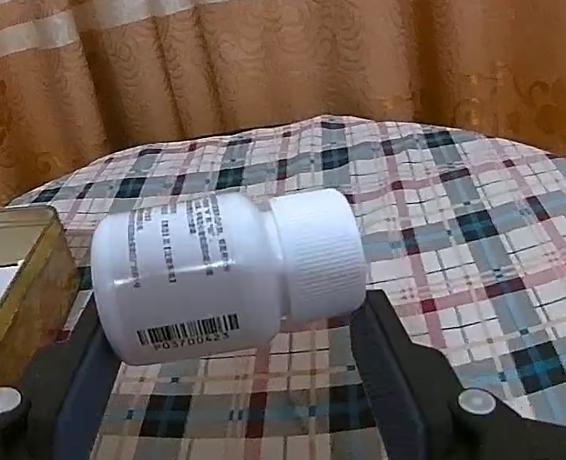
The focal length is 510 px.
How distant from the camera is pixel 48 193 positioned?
0.415 meters

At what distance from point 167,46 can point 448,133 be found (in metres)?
0.276

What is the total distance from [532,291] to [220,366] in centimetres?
15.7

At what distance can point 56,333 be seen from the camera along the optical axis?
0.877 feet

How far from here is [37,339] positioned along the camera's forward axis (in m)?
0.245

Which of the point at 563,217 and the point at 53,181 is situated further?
the point at 53,181

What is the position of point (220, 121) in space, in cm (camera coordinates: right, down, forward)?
(-6.2, -10.8, 50.1)

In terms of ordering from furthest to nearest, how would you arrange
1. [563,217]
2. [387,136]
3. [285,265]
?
[387,136] → [563,217] → [285,265]

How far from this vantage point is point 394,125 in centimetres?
40.7

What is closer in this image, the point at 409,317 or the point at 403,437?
the point at 403,437

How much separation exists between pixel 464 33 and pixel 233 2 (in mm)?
222

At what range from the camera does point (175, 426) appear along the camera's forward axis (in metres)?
0.212

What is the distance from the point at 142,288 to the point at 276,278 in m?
0.026

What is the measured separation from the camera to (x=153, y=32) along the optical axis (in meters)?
0.462

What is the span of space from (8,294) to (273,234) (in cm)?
17.7

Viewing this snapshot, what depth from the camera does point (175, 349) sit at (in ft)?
0.332

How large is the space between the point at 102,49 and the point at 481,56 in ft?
1.262

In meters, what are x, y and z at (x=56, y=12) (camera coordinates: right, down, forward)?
(-0.225, -0.214, 0.442)

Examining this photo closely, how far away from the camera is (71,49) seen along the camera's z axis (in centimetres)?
46.6

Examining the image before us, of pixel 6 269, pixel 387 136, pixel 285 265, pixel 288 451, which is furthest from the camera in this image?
pixel 387 136

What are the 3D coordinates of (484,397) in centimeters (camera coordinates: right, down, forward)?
(3.6, 3.0, 8.3)

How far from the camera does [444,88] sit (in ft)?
1.593

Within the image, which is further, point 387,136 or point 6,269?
point 387,136
